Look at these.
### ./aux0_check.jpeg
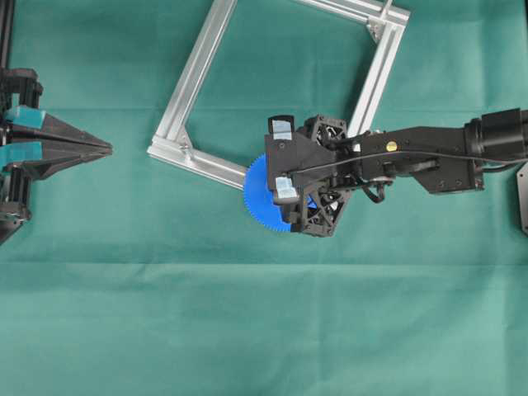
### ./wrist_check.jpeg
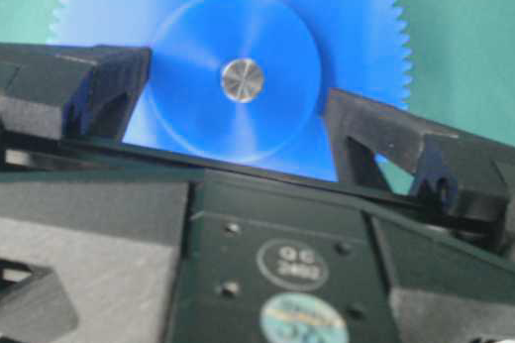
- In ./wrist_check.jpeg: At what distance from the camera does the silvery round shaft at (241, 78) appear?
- ~17.5 cm
